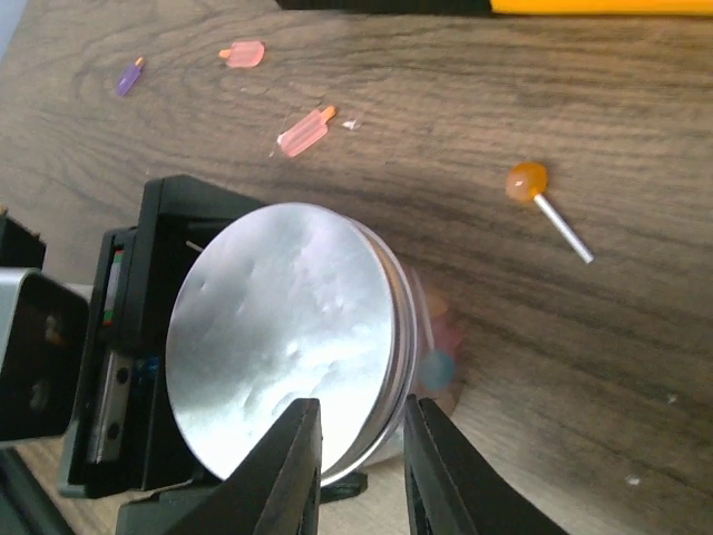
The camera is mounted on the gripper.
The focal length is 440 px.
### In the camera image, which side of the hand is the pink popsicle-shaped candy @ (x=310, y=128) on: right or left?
left

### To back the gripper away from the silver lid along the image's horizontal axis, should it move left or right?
right

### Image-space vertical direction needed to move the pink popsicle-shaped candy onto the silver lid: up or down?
down

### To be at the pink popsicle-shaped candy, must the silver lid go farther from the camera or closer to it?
farther

